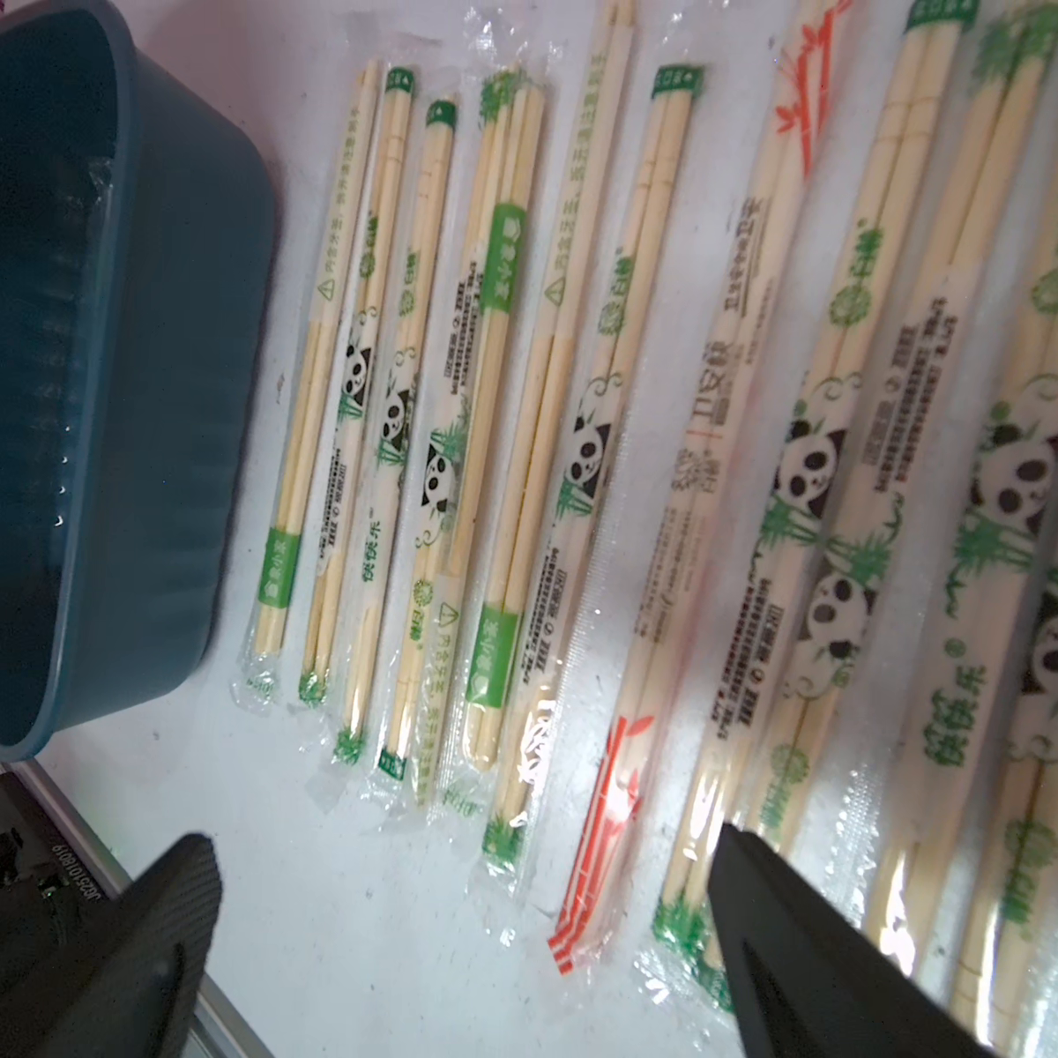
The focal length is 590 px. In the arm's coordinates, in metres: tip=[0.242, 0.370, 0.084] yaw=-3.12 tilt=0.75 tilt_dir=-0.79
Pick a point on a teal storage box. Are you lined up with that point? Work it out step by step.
Teal storage box: at (63, 222)
Where the gripper would land, going straight down: (624, 754)
Offset right in the image ≈ -0.286 m
Offset up in the image ≈ 0.204 m
Image right, in the arm's axes = (cos(yaw), sin(yaw)) = (cos(-3.12), sin(-3.12)) = (-1.000, -0.022)
Image up, in the arm's axes = (-sin(yaw), cos(yaw)) = (0.022, -1.000)
Move = offset right · image right + offset up · image up = -0.286 · (-1.000, -0.022) + 0.204 · (0.022, -1.000) = (0.290, -0.198) m
Goal = tip + move = (0.242, 0.370) + (0.290, -0.198) = (0.532, 0.172) m
Distance to move = √(0.290² + (-0.198)²) = 0.351 m
Lined up (within 0.02 m)? 0.351 ≥ 0.02, so no
